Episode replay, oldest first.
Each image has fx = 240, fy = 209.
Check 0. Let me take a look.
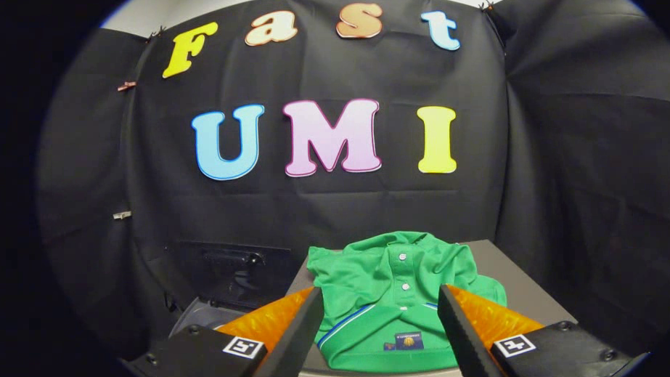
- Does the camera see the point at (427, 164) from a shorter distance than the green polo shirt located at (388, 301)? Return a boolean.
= False
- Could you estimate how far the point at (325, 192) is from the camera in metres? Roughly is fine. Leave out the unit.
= 0.88
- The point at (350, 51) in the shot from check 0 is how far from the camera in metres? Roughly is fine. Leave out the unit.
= 0.79
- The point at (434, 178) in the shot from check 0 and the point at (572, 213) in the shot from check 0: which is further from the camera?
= point at (434, 178) in the shot from check 0
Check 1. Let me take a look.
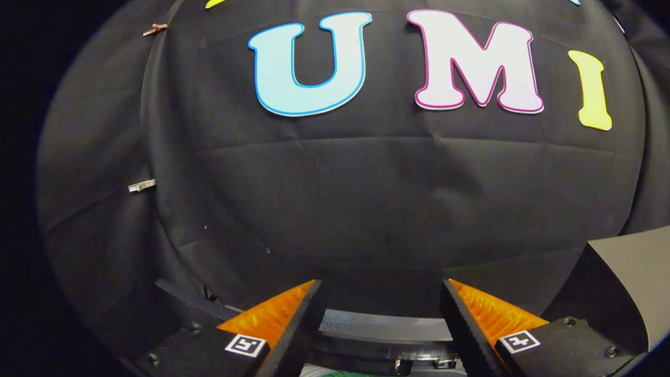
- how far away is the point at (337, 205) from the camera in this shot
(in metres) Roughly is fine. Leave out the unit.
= 0.60
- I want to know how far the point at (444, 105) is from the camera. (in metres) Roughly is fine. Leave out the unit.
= 0.47
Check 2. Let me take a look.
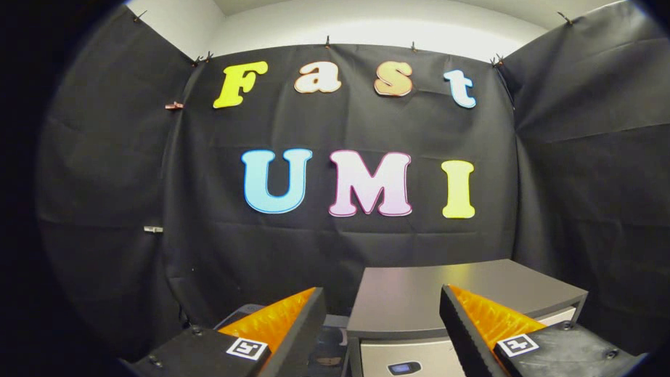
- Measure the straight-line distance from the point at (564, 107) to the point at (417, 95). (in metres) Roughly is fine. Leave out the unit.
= 0.70
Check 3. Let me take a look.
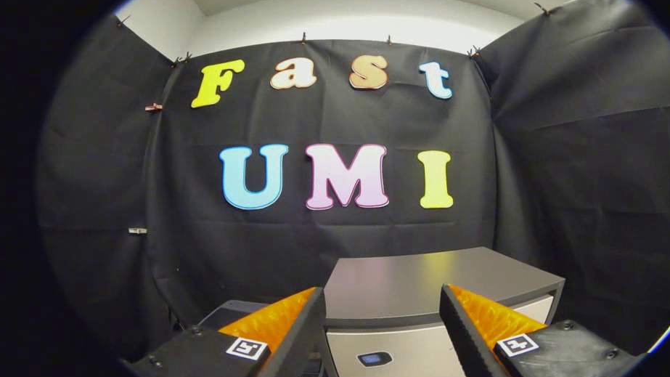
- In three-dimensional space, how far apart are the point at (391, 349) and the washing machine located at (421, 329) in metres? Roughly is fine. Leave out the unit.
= 0.06
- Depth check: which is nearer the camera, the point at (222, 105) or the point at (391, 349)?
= point at (391, 349)
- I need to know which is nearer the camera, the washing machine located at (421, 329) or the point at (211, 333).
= point at (211, 333)
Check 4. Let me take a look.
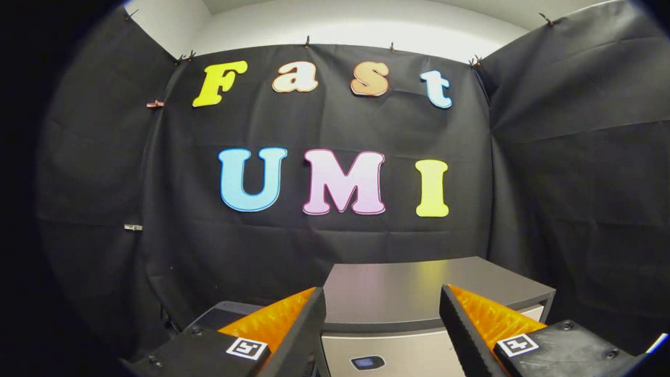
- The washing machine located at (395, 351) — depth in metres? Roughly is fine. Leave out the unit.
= 0.24
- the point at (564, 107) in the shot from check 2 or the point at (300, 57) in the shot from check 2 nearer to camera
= point at (564, 107) in the shot from check 2
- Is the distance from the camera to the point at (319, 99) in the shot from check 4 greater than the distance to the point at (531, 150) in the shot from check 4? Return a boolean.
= True
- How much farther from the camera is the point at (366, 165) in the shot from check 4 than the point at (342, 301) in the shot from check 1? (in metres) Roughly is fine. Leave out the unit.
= 0.31
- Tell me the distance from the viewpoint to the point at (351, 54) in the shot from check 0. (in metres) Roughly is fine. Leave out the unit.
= 0.80
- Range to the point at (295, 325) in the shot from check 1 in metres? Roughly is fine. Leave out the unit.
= 0.10
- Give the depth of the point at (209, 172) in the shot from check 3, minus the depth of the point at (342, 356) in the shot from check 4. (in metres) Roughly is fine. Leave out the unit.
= 0.75
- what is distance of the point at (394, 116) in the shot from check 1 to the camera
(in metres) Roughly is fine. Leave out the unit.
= 0.50
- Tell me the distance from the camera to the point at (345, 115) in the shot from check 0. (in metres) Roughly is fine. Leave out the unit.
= 0.84
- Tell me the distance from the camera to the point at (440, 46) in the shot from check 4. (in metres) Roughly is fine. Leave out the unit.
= 1.12
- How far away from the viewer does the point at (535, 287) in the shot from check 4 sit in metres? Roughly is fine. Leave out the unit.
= 0.24
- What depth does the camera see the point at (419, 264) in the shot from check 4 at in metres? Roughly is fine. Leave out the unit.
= 0.50
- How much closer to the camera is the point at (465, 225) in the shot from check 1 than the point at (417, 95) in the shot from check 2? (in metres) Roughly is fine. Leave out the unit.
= 0.49
